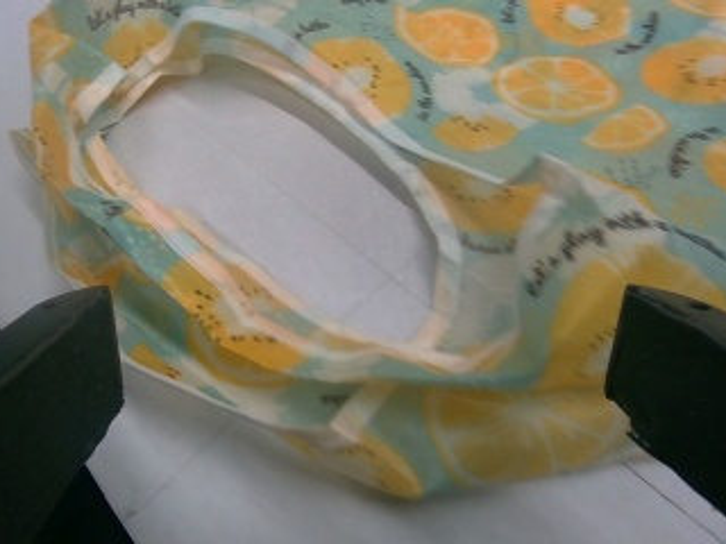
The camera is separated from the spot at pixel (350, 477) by 5 in.
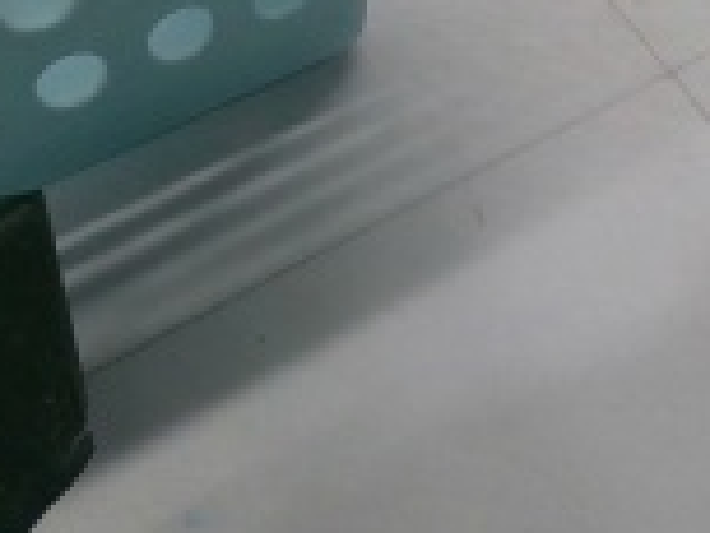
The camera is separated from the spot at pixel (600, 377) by 5 in.
